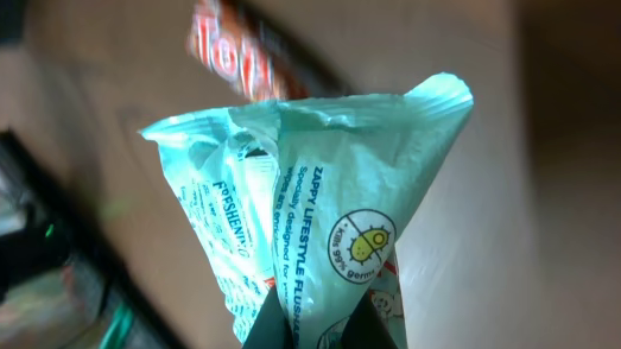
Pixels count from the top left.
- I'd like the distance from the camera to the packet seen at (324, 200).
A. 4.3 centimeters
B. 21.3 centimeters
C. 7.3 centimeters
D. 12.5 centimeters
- C
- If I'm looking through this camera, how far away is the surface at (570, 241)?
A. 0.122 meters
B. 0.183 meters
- B
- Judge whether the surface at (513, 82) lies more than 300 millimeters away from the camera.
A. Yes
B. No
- B
